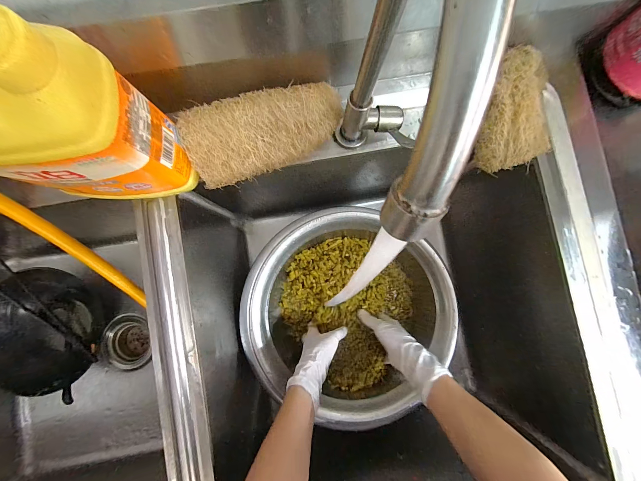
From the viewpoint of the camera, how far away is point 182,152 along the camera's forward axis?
0.26 meters

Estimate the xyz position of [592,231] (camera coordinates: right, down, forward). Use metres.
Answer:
(0.326, -0.011, 0.323)

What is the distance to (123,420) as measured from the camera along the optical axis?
1.846 ft

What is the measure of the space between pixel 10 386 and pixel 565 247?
2.969ft

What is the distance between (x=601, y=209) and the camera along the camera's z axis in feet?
1.06

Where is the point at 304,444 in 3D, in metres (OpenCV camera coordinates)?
(-0.020, 0.253, 0.335)

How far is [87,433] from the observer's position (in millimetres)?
568

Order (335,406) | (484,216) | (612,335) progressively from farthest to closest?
1. (484,216)
2. (335,406)
3. (612,335)

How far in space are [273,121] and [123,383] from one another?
2.054ft

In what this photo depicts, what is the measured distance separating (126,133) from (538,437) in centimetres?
62.8

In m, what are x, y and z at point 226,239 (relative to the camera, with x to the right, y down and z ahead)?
(-0.171, -0.002, 0.490)

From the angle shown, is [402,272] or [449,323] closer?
[449,323]

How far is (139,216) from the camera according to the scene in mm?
317

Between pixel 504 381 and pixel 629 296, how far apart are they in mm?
256

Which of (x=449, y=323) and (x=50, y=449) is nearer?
(x=449, y=323)

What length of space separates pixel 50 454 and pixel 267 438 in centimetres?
56.8

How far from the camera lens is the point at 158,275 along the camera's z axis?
1.023 feet

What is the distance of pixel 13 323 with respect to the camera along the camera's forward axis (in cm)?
50.5

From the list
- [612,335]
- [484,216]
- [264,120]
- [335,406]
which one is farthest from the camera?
[484,216]

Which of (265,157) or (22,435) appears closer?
(265,157)

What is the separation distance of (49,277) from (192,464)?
486 millimetres

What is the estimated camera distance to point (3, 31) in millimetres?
114

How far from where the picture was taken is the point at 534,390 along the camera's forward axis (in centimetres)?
42.1
